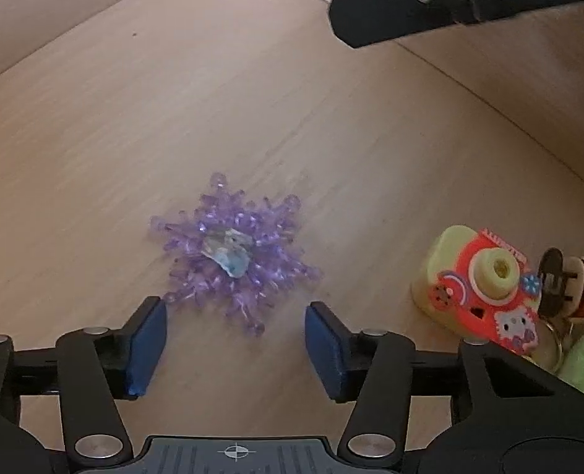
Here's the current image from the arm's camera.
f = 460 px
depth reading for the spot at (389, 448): 6.4 cm
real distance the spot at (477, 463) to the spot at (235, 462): 3.5 cm
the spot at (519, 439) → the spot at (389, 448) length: 2.1 cm
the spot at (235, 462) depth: 6.0 cm
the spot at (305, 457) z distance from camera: 6.2 cm
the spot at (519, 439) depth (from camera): 6.2 cm
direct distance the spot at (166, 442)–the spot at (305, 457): 2.1 cm
